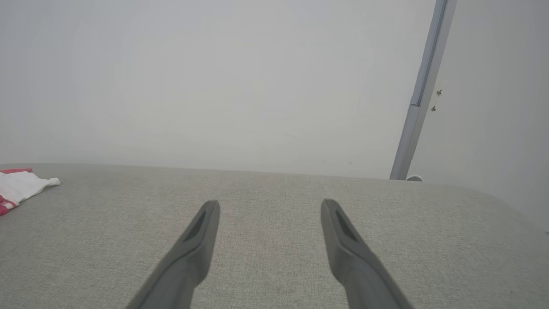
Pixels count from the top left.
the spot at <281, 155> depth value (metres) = 0.630
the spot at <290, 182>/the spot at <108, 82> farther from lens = spot at <108, 82>
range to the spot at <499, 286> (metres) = 0.251
